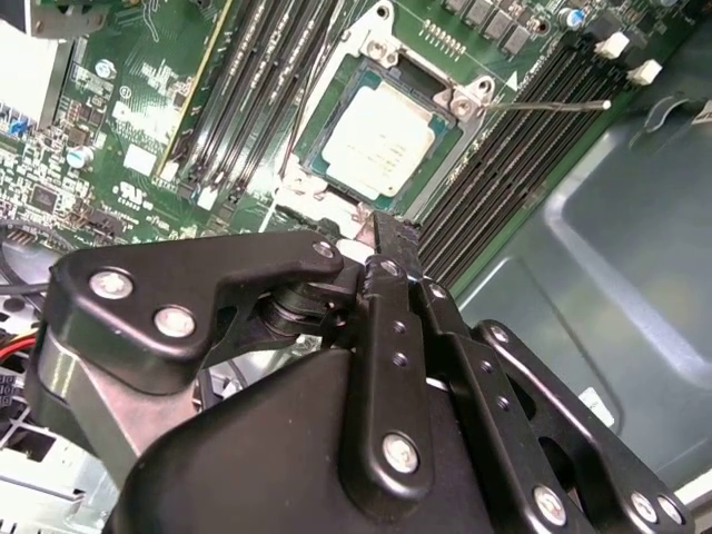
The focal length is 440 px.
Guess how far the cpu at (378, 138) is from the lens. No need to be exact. 0.20 metres
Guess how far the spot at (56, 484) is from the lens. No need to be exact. 0.22 metres
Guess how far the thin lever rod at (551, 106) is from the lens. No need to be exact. 0.20 metres
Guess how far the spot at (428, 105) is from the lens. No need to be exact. 0.20 metres
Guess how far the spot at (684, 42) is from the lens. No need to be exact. 0.19 metres
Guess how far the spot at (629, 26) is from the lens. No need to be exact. 0.19 metres
